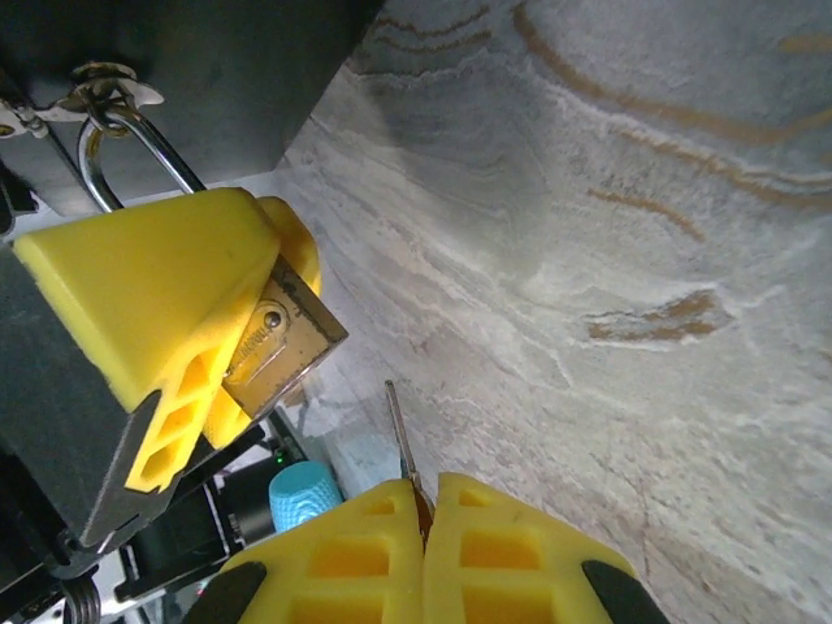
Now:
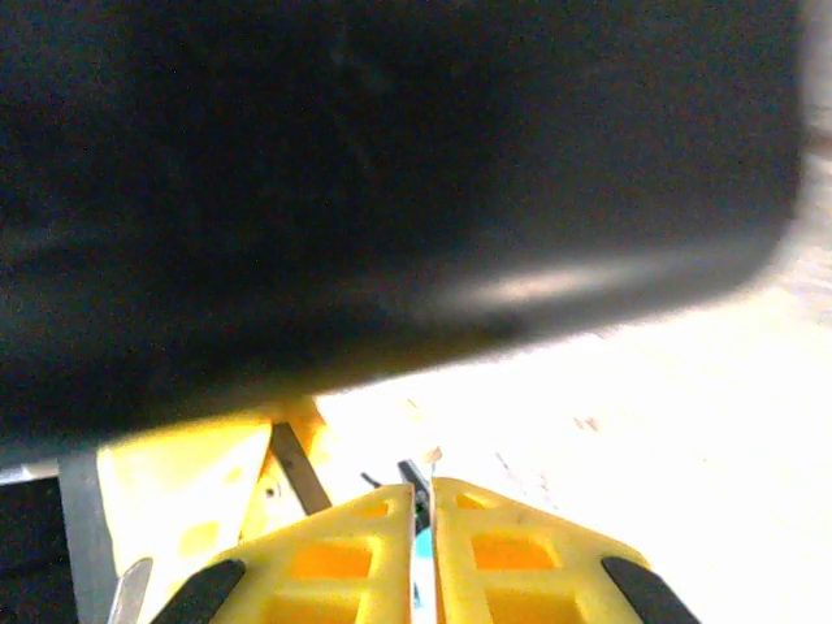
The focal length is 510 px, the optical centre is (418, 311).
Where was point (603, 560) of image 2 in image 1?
on the gripper
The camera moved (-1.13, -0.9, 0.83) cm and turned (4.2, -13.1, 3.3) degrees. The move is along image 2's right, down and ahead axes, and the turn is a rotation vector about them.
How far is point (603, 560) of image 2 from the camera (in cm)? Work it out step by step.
Same point in image 1: it moves with the camera, so can't triangulate
Depth by eye ~ 6.3 cm
